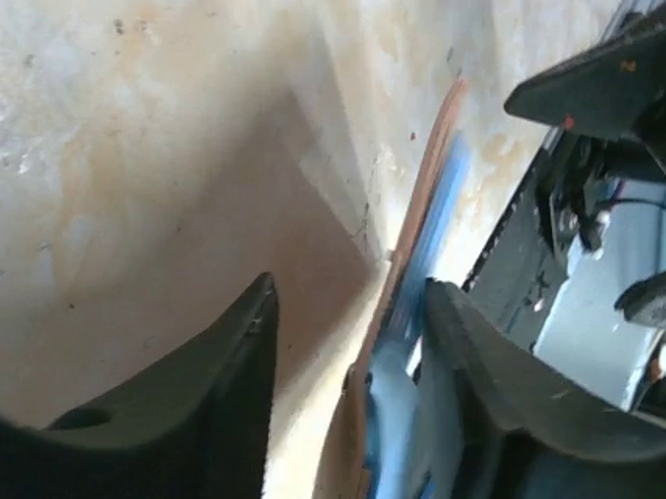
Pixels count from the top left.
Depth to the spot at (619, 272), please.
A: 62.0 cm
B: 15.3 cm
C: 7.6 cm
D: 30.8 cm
A
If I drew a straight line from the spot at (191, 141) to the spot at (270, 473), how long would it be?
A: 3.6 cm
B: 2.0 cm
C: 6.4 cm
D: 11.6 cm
D
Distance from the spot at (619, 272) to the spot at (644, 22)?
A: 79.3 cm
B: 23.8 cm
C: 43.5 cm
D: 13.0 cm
C
